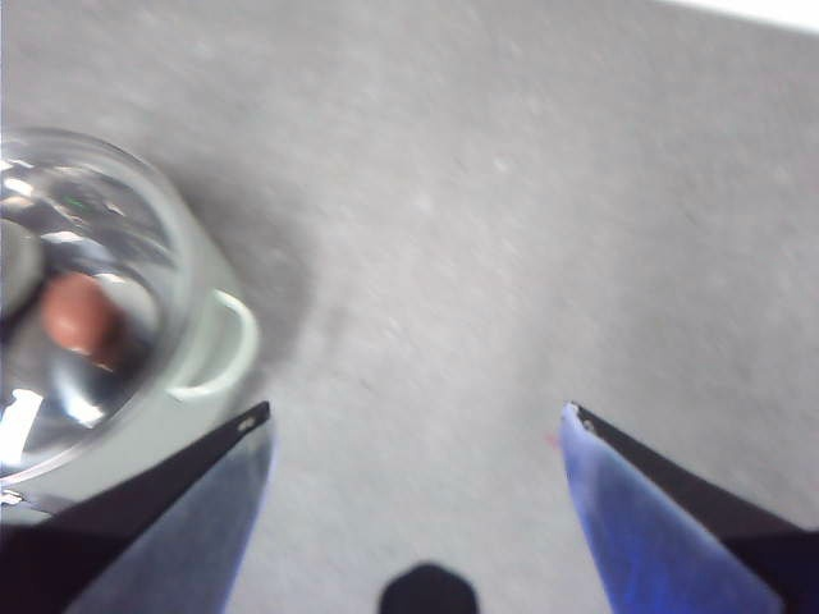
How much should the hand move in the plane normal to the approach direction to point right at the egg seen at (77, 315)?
Shift 23.6cm to the left and 7.9cm down.

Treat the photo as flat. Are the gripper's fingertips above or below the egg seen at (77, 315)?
In the photo, the gripper's fingertips are below the egg seen at (77, 315).

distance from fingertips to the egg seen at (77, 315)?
That's about 35.7cm.

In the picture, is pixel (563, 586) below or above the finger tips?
Pixel (563, 586) appears below the finger tips in the picture.

